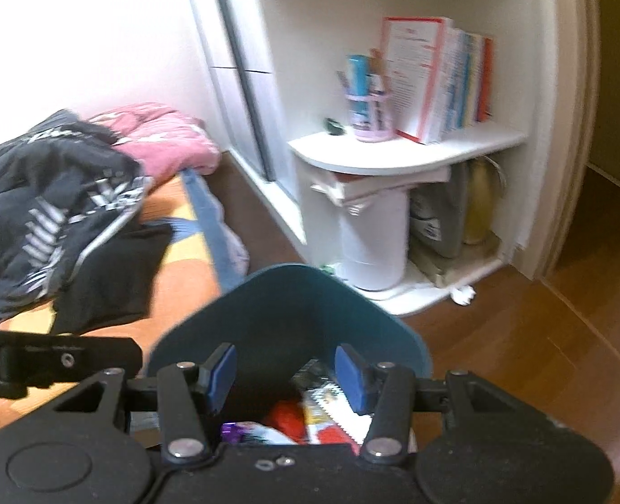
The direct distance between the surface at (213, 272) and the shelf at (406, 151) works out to 17 inches.
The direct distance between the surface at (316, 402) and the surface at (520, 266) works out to 31 inches.
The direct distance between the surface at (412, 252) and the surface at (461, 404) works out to 36 inches.
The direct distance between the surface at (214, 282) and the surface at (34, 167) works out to 18 inches.
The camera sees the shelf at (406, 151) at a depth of 25 inches.
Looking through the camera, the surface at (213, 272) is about 19 inches away.
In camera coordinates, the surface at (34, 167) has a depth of 19 inches.
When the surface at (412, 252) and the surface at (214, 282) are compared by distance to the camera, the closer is the surface at (214, 282).
